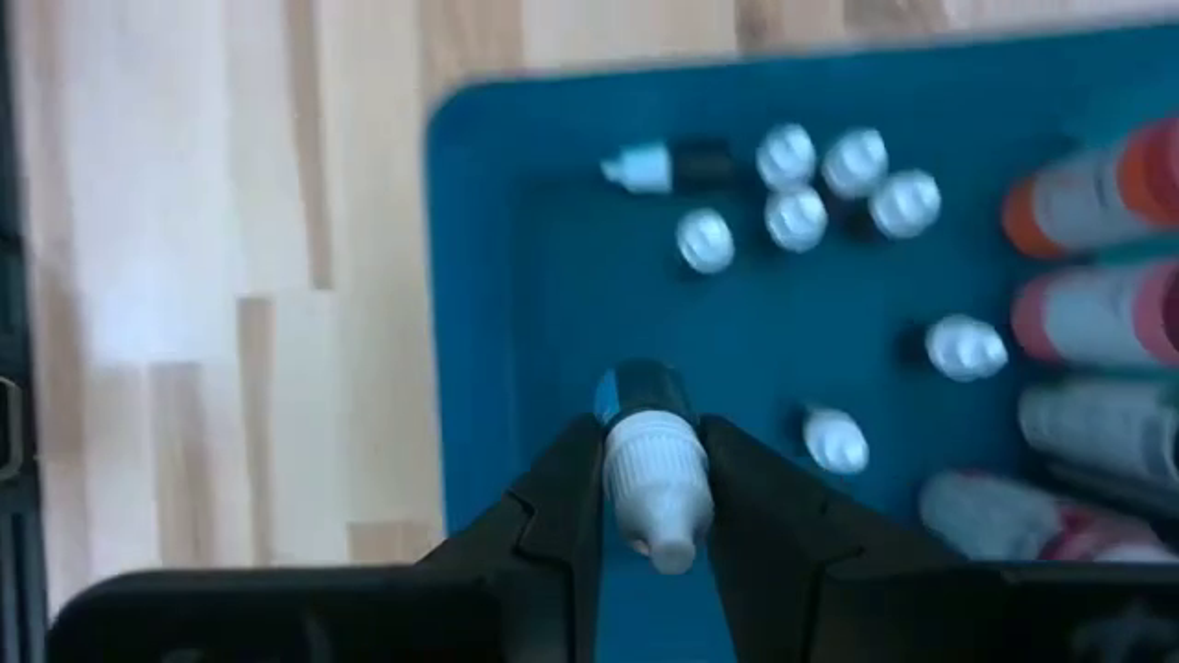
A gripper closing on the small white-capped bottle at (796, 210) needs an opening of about 2cm.
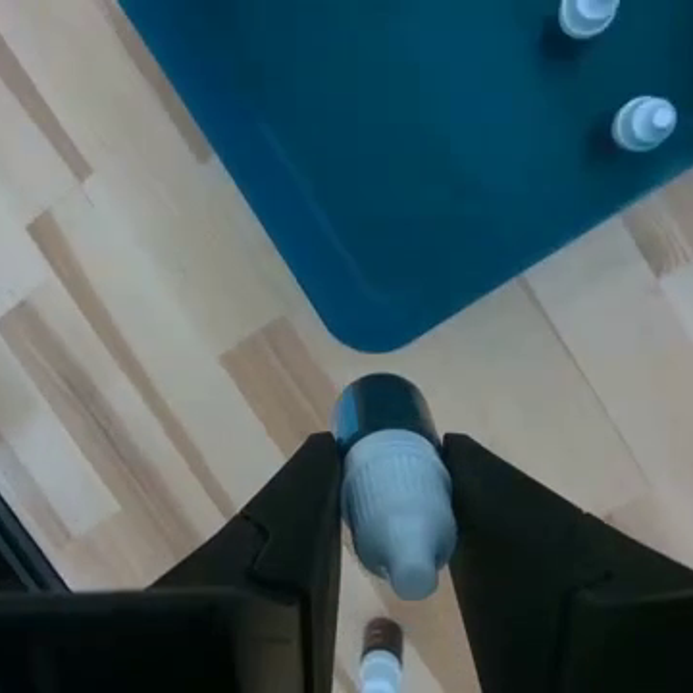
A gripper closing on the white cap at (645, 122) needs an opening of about 2cm.
